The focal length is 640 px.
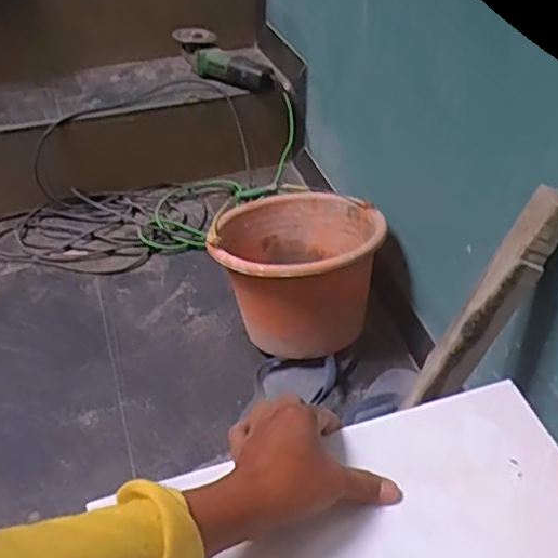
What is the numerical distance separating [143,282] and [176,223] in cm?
19.5

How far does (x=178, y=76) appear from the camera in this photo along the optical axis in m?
1.499

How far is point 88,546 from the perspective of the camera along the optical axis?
36.2 centimetres

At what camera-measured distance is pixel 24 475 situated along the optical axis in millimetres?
911

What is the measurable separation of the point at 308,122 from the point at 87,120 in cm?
46.4

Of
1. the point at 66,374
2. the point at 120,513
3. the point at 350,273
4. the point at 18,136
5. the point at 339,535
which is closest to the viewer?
the point at 120,513

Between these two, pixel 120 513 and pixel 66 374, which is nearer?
pixel 120 513

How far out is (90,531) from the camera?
36.9 centimetres

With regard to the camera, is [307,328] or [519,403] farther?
[307,328]

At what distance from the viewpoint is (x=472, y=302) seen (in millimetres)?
670

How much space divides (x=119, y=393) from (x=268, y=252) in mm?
353

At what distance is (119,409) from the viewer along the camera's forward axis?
97.3 cm

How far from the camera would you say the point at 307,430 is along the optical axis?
1.581 ft

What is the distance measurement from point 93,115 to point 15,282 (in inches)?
15.03

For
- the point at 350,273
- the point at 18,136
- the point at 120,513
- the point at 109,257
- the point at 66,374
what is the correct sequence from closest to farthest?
1. the point at 120,513
2. the point at 350,273
3. the point at 66,374
4. the point at 109,257
5. the point at 18,136

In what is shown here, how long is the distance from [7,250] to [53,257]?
0.370ft

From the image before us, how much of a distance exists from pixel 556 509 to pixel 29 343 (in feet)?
2.830

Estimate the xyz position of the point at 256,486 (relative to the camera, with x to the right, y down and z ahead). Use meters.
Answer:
(-0.015, 0.139, 0.428)

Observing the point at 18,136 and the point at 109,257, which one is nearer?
the point at 109,257

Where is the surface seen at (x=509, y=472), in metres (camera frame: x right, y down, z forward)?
(0.190, 0.159, 0.525)

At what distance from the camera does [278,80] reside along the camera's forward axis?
139.6cm

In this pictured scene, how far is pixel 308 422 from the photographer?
0.493 m

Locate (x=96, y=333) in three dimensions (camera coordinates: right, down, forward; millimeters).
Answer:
(-309, 93, 1085)
